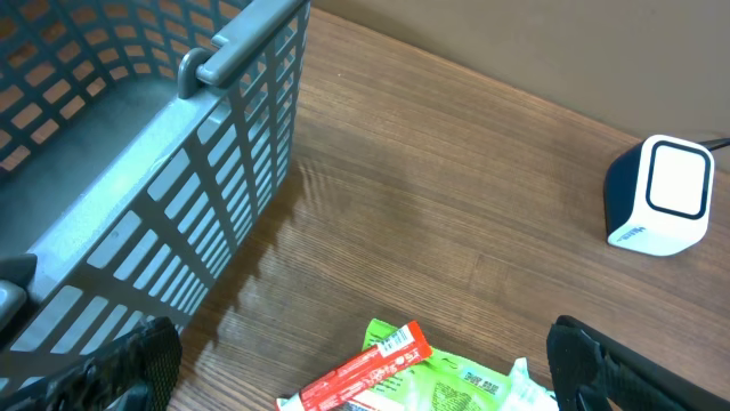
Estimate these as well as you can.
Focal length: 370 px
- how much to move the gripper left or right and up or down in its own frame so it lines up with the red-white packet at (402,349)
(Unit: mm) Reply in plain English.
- It's 33 mm to the right and 194 mm down in the gripper's frame.
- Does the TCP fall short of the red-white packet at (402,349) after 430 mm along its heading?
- no
